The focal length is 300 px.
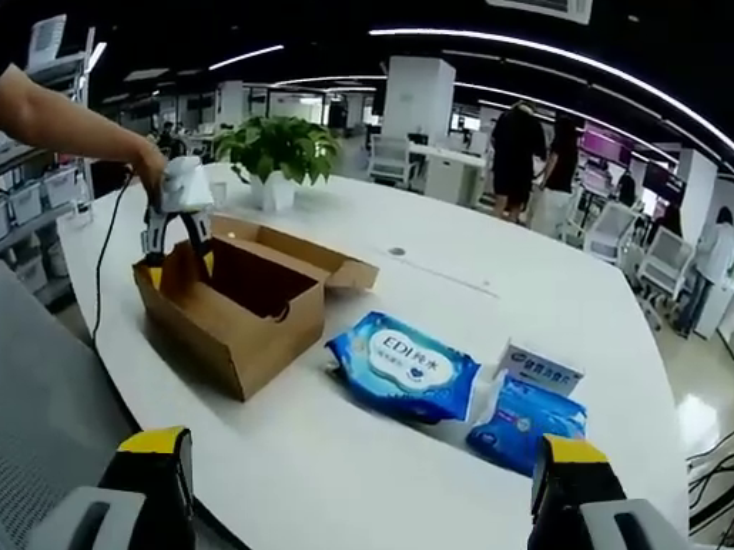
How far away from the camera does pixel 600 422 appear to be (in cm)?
29.5

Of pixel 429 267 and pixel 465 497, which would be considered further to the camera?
pixel 429 267

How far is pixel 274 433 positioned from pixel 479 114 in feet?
22.299

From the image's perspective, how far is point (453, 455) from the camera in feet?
0.887

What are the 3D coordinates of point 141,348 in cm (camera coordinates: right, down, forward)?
(-33.3, 10.3, 34.5)

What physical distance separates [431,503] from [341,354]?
0.195 metres

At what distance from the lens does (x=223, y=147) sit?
2.480ft

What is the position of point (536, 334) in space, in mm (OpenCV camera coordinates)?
(302, 101, 469)

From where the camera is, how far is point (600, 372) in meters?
0.385

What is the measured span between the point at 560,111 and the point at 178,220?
666.5 centimetres

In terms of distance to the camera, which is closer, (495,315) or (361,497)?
(361,497)

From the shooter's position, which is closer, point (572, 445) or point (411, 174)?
point (572, 445)

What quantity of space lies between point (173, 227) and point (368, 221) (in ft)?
1.902

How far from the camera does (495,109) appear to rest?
531.5 centimetres

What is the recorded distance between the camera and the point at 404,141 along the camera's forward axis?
327.0 centimetres

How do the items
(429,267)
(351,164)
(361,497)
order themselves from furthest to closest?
1. (351,164)
2. (429,267)
3. (361,497)

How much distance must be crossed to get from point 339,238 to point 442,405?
518mm

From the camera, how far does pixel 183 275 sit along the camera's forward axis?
478mm

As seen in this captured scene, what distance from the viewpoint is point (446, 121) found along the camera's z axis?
210.52 inches

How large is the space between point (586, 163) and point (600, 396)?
329.2 cm

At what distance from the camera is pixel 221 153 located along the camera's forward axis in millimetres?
767

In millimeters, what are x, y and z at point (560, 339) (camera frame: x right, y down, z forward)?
(354, 112, 459)

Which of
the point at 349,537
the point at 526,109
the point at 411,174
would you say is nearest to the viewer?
the point at 349,537
